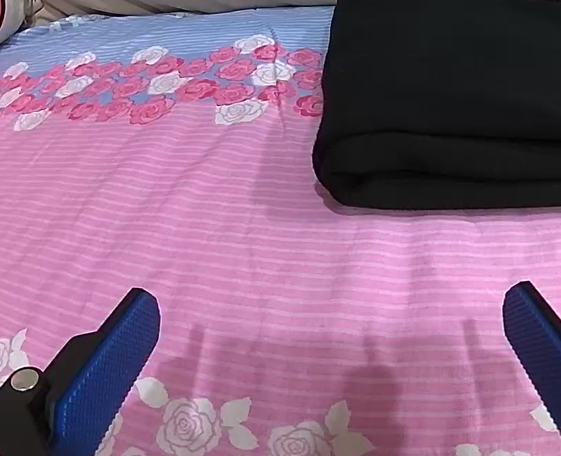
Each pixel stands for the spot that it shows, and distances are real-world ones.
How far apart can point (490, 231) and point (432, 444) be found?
0.100m

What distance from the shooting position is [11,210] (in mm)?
229

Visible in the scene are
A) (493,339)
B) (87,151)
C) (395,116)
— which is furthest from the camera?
(87,151)

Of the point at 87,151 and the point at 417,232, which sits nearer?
the point at 417,232

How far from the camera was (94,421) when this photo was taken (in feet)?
0.255

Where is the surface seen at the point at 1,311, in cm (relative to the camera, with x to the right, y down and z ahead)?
(-14.0, 4.7, 17.7)

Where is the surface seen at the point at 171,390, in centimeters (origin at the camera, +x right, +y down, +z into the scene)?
(-4.1, 6.1, 14.7)

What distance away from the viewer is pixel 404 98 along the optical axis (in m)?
0.181

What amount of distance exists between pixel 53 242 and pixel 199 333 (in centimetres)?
10.5

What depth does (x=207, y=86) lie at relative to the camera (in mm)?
301

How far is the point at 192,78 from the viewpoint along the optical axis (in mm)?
311

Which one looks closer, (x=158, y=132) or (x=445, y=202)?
(x=445, y=202)

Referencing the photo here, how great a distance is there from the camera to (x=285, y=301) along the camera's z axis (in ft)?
0.553

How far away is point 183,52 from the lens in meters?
0.352

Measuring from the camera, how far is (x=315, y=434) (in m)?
0.131

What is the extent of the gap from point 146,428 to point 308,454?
58 mm

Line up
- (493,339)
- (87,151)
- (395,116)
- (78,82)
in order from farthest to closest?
(78,82), (87,151), (395,116), (493,339)

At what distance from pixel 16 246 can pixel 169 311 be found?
111 mm

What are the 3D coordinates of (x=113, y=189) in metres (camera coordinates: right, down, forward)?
(-0.096, -0.019, 0.230)

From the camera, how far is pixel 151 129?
10.57 inches

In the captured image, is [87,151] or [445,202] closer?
[445,202]

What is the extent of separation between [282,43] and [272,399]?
0.949ft

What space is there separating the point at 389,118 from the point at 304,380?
0.371 ft
